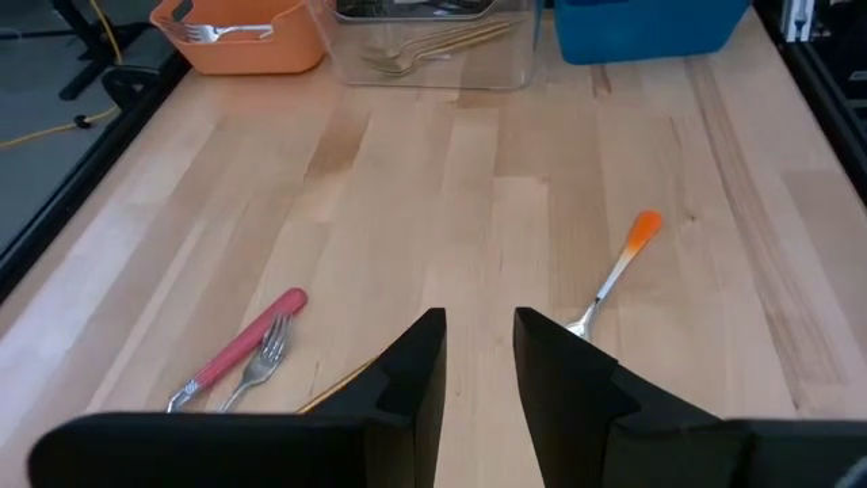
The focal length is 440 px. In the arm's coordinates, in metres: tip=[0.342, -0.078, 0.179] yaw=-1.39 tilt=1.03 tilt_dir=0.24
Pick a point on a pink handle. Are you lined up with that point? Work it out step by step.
Pink handle: at (290, 302)
Going straight down, the gripper lands at: (490, 480)
Offset right in the picture ≈ -0.145 m
Offset up in the picture ≈ 0.127 m
Picture right, in the arm's axes = (cos(yaw), sin(yaw)) = (cos(-1.39), sin(-1.39)) = (0.180, -0.984)
Picture up, in the arm's axes = (-sin(yaw), cos(yaw)) = (0.984, 0.180)
Move = offset right * picture right + offset up * picture up = -0.145 * (0.180, -0.984) + 0.127 * (0.984, 0.180) = (0.099, 0.166) m
Goal = tip + move = (0.342, -0.078) + (0.099, 0.166) = (0.441, 0.088) m
Length of the move = sqrt(0.099^2 + 0.166^2) = 0.193 m
Lined up (within 0.02 m)? 0.193 >= 0.02, so no
